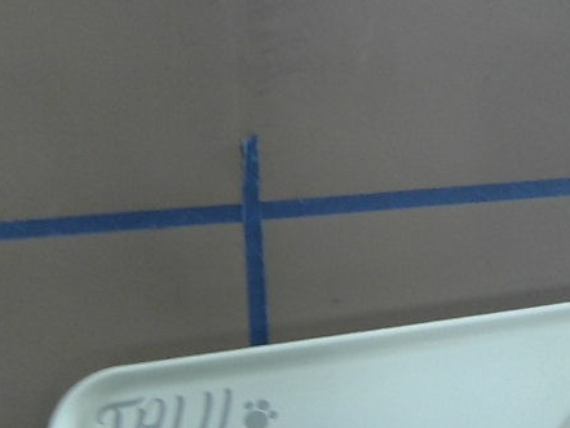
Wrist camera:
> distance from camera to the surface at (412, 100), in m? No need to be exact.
I'd say 0.32 meters.
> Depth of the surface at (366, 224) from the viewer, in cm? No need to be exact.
31 centimeters from the camera.
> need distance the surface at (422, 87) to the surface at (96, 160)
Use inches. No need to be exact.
approx 7 inches
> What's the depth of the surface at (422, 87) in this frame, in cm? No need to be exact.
That's 32 centimeters.
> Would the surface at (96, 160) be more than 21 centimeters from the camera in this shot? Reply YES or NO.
YES
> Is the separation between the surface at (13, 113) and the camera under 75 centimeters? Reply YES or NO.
YES
